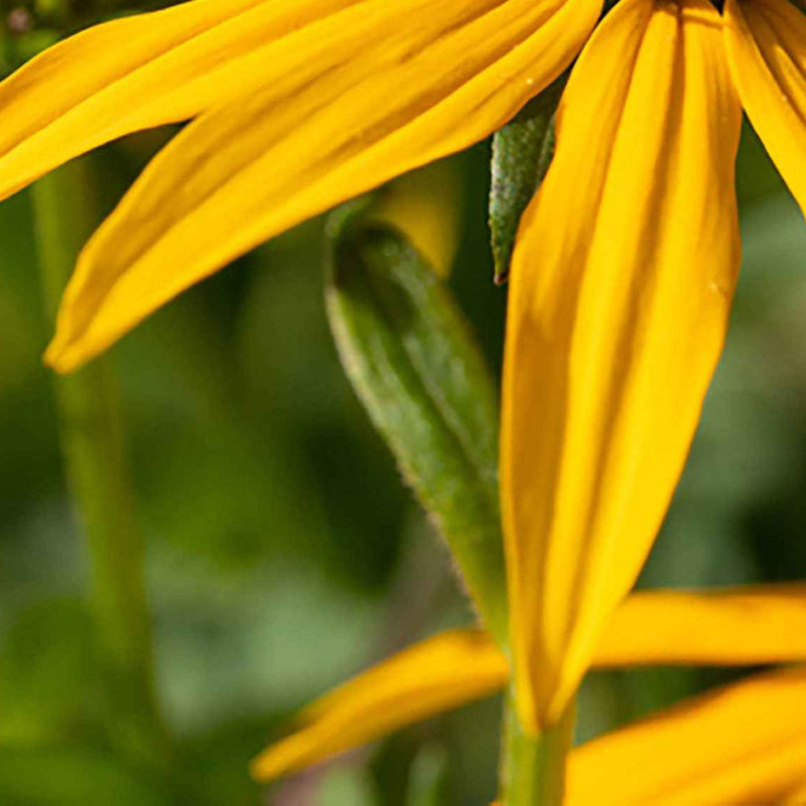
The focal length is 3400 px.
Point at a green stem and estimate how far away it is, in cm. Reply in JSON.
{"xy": [98, 479], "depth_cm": 17.2}
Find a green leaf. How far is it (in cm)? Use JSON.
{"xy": [423, 391], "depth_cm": 15.4}
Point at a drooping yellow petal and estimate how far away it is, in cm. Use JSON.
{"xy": [614, 326], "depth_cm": 13.5}
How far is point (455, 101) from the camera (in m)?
0.144
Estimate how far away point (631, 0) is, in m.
0.155
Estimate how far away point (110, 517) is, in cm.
17.2
